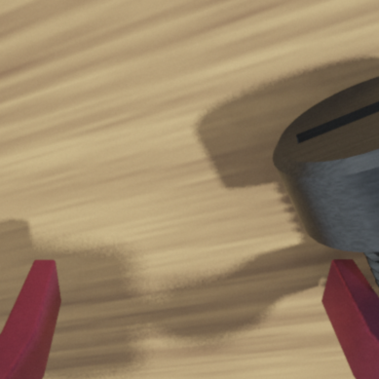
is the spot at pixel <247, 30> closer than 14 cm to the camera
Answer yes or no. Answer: Yes.
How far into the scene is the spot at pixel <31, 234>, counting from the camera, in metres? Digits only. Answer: 0.141
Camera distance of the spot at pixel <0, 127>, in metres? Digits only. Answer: 0.125
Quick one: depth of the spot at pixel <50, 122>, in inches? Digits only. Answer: 4.8
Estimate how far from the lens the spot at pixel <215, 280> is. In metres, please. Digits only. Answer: 0.140
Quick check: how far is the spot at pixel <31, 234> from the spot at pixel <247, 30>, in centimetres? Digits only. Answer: 8.6
